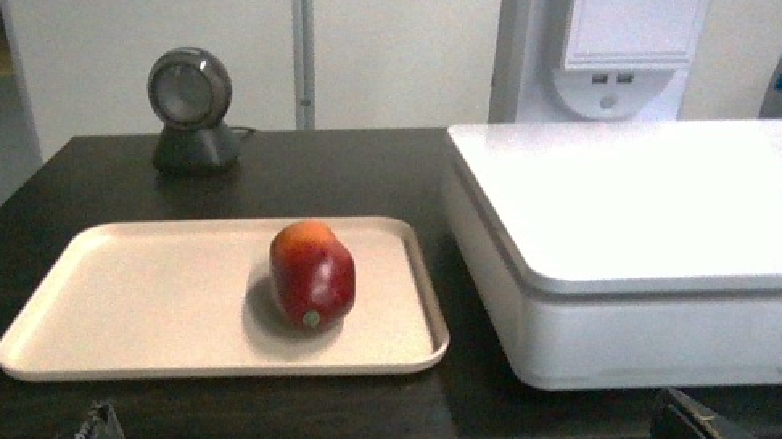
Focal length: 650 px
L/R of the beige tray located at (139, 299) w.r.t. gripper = left
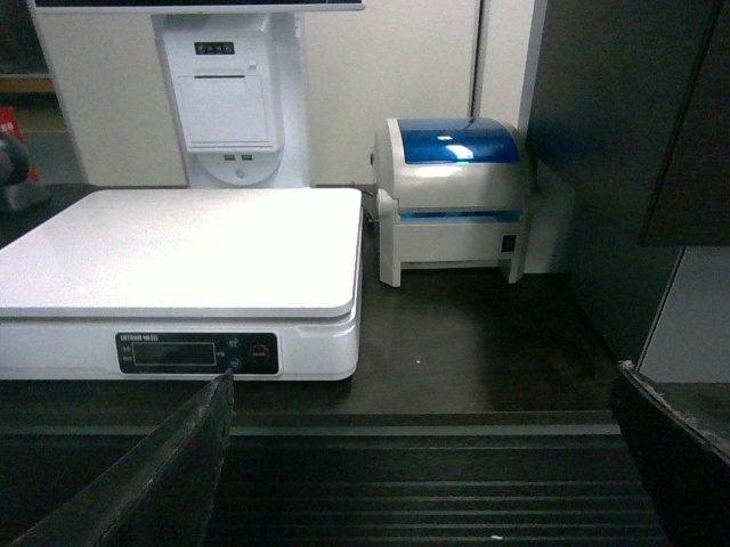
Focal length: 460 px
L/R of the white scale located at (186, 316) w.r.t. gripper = left
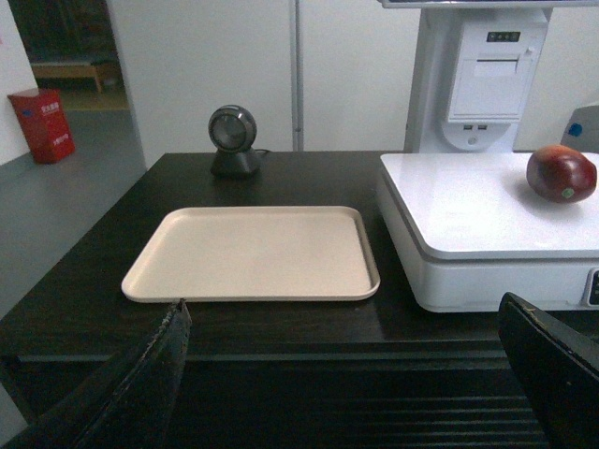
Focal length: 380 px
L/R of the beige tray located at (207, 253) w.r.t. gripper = left
